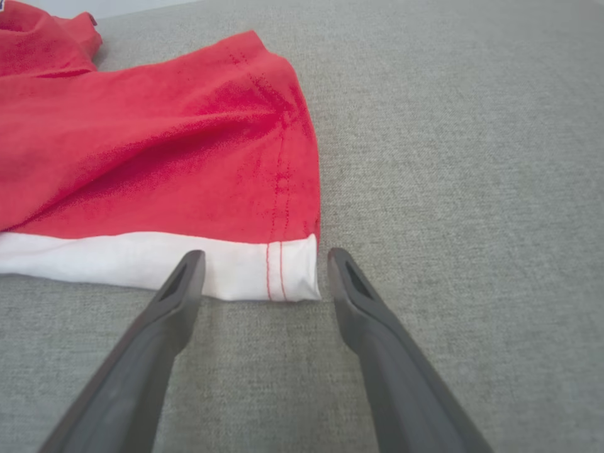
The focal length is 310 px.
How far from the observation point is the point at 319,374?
0.314 feet

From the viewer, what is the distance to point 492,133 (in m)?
0.150

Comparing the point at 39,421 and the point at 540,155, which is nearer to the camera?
the point at 39,421

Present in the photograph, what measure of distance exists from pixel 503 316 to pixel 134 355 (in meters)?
0.113

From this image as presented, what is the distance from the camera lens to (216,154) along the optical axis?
0.141m

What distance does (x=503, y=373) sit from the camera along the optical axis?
95 millimetres

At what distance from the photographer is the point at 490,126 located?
15.3 cm

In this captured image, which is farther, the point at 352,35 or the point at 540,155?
the point at 352,35

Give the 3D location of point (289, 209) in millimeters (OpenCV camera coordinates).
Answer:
(-5, -7, 124)

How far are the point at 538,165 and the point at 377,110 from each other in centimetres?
7.5

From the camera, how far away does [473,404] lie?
9.1 centimetres

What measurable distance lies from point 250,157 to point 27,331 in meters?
0.114

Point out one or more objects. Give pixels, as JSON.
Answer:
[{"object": "white hem band", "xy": [126, 262]}]

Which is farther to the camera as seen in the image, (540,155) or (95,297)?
(540,155)

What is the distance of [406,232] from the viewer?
121 millimetres

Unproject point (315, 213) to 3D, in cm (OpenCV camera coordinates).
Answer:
(0.5, -0.5, 12.1)

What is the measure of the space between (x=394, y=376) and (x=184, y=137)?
12.5 cm

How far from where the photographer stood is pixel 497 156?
0.141 metres
